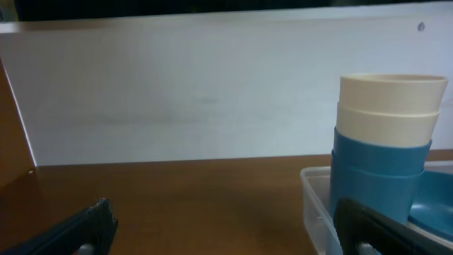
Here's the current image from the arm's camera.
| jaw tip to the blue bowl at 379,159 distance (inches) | 7.8 |
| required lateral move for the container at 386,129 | right |
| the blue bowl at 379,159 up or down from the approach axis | down |
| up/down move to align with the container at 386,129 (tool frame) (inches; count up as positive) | -0.9 |
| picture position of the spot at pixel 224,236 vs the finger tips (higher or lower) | lower |
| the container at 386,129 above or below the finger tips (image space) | above |
